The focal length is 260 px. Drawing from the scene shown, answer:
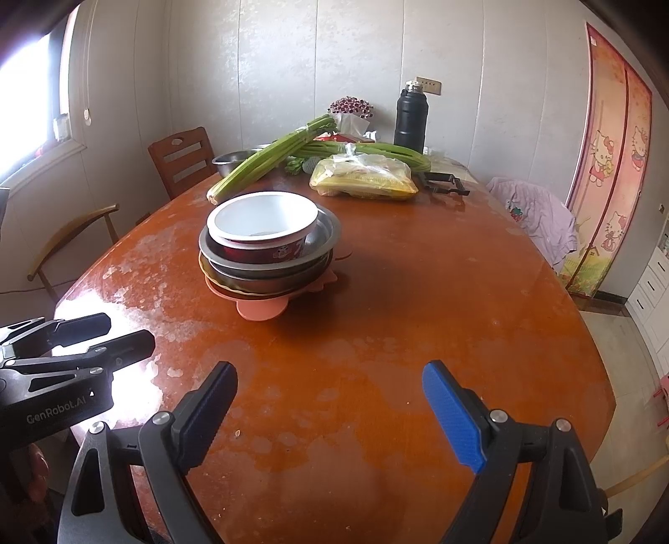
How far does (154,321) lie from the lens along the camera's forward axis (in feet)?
0.795

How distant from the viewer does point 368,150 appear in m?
0.589

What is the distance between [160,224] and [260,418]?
456mm

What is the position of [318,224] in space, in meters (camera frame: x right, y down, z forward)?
(-0.013, -0.071, 0.262)

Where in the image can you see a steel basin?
(234, 161)

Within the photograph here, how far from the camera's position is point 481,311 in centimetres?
26.4

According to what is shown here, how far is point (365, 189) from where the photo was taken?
1.531 feet

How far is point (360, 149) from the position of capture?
58.6 centimetres

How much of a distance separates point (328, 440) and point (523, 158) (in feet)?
5.010

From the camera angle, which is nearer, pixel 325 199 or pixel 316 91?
pixel 325 199

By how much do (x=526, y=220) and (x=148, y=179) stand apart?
6.605 ft

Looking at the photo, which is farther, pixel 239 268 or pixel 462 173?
pixel 462 173

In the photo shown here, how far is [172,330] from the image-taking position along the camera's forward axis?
234mm

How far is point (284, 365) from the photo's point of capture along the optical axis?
0.700 feet

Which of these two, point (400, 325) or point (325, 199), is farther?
point (325, 199)

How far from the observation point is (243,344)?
0.228 m

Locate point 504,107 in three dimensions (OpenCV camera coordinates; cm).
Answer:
(86.0, -91.7, 80.0)

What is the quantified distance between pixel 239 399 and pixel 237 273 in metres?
0.108
